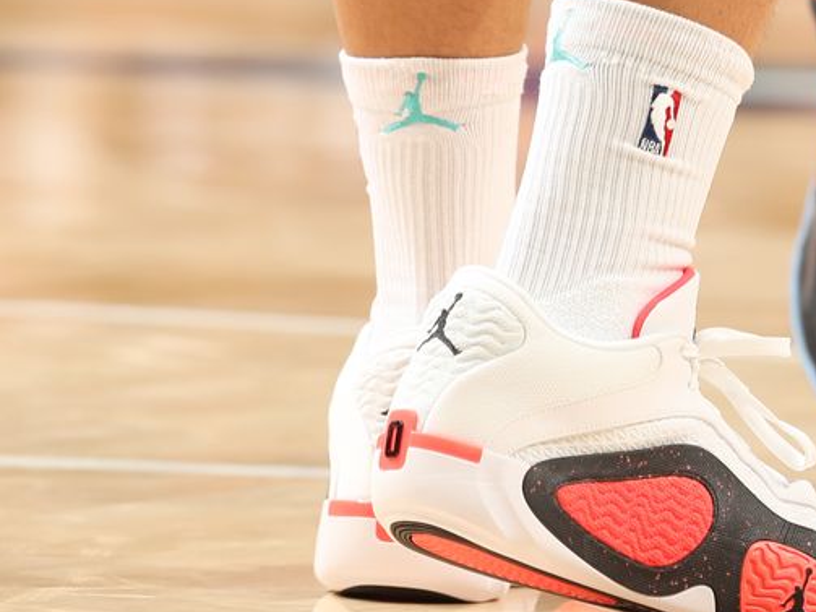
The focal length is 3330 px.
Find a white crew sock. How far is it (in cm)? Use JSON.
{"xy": [618, 159], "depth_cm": 160.0}
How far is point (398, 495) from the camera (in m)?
1.547
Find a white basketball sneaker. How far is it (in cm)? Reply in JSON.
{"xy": [631, 478], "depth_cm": 159.3}
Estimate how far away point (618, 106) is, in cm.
159.9
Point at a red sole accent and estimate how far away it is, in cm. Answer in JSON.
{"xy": [505, 568], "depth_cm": 157.6}
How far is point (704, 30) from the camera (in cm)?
159.3
